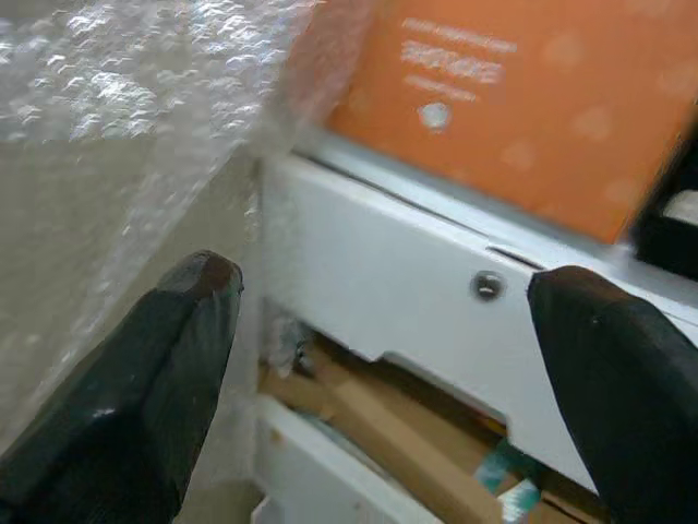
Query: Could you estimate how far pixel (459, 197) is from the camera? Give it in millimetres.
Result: Its depth is about 306 mm.
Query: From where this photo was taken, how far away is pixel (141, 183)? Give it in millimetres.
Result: Roughly 209 mm from the viewpoint.
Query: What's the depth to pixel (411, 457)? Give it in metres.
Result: About 0.410 m from the camera.
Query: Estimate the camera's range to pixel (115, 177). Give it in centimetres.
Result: 20.3 cm from the camera.
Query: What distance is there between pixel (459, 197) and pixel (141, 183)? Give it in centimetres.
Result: I'd say 20.0 cm.
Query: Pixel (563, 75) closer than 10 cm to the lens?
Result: No.
